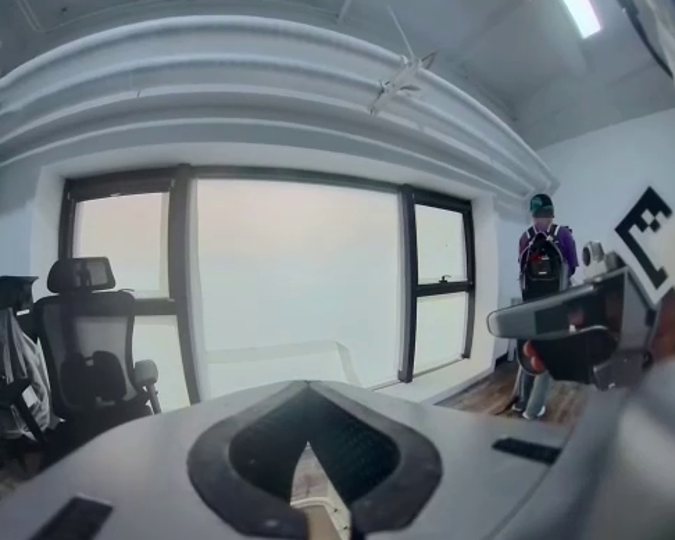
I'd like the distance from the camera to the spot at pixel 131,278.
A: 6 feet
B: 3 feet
B
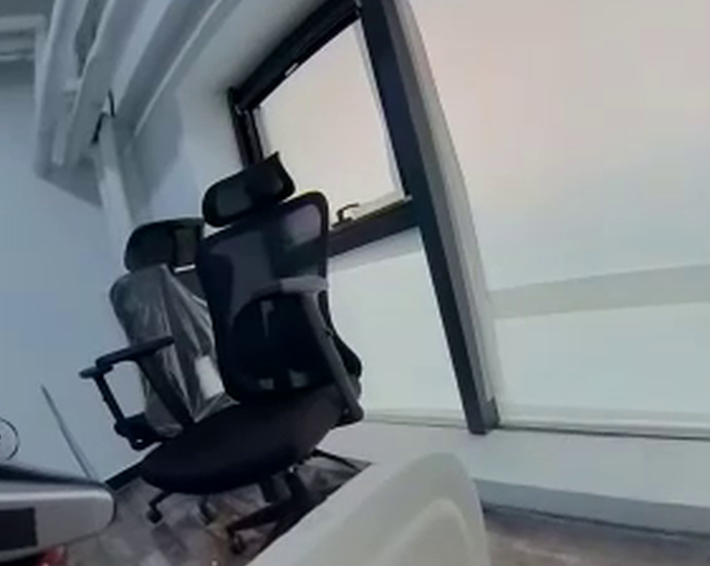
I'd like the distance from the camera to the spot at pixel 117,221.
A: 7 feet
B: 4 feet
A
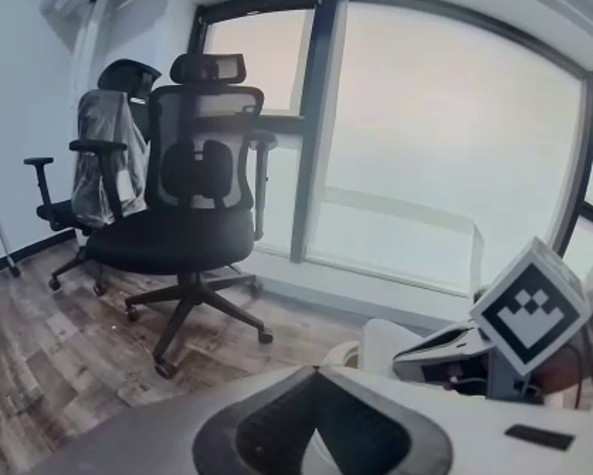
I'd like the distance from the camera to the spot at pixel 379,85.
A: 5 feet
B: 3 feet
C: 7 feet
B
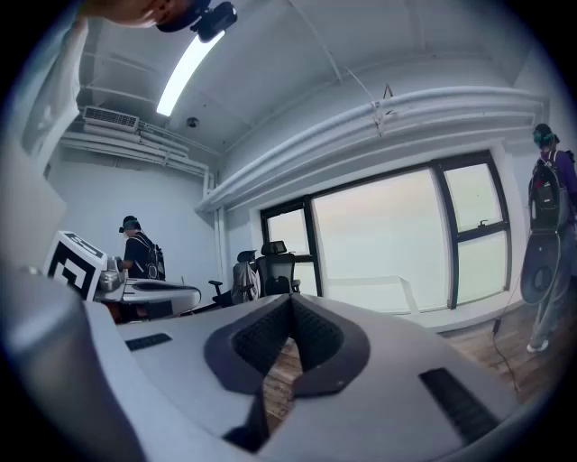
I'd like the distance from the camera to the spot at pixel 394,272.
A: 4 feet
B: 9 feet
A
